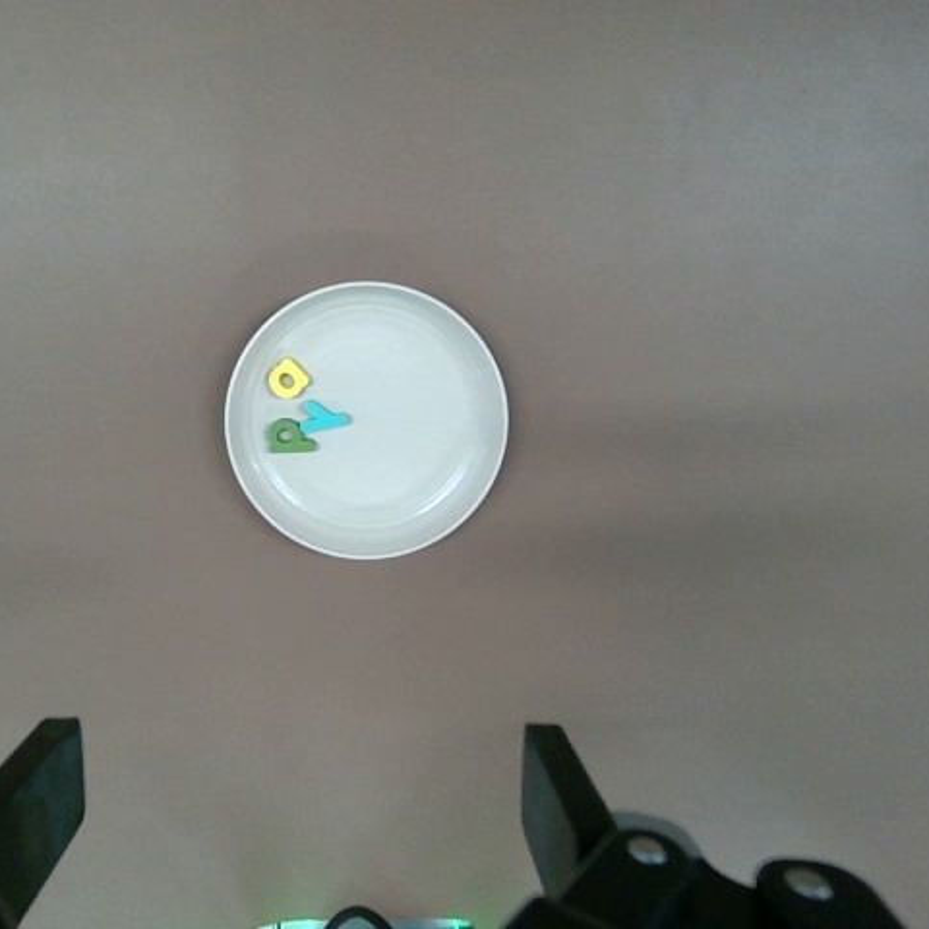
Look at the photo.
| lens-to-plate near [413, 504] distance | 56.0 centimeters |
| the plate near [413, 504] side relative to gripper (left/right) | Right |
